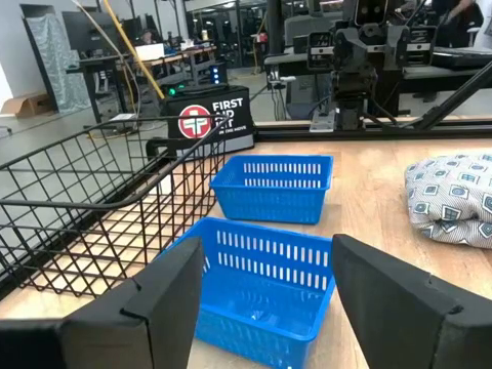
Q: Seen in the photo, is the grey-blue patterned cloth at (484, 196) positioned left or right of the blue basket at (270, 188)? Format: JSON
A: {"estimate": "right"}
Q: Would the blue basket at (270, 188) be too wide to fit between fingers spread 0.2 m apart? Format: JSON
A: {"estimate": false}
